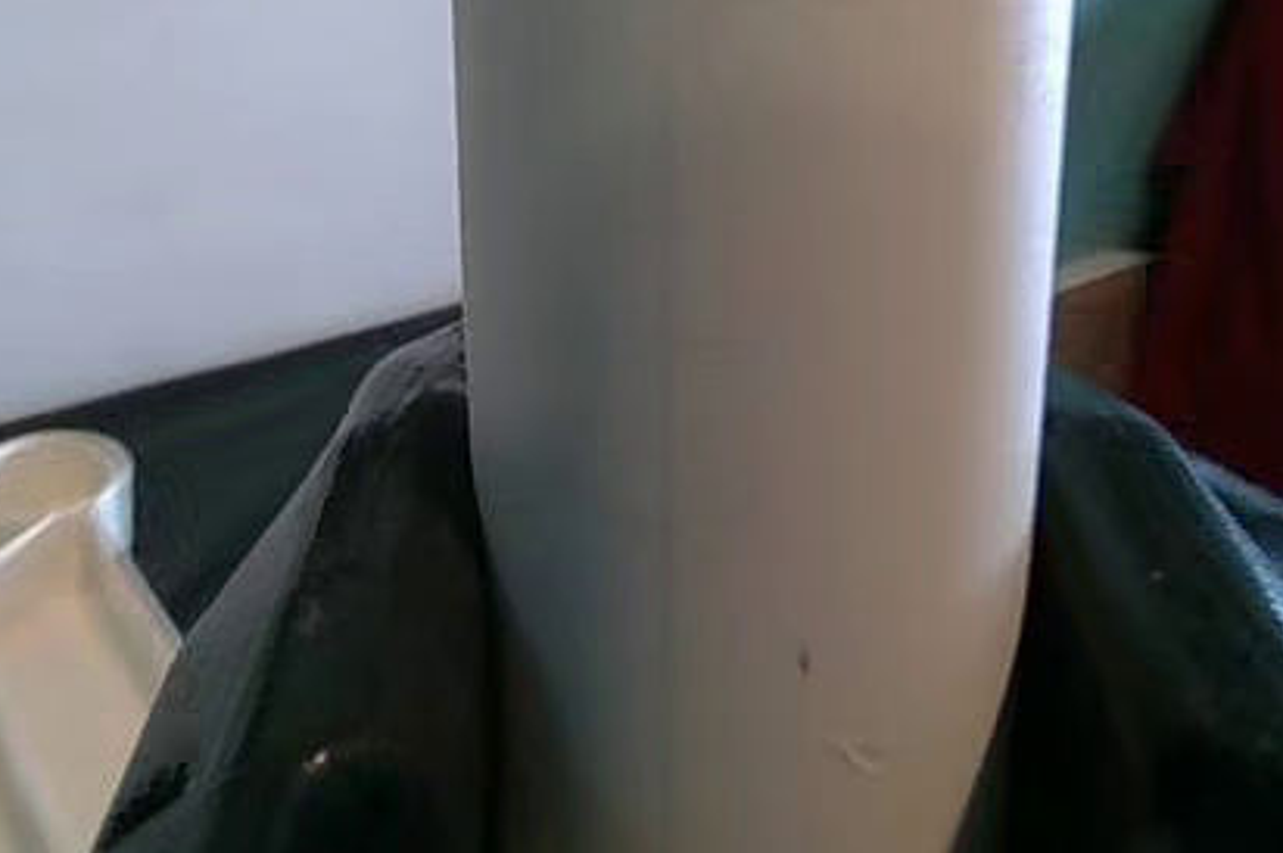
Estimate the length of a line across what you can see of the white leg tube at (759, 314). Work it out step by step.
Physical size ≈ 3.0 cm
Edge pixels: (468, 314), (1044, 314)
Apparent size = 1044 - 468 = 576 px
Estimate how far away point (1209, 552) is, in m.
0.063
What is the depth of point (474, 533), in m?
0.071
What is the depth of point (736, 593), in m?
0.062
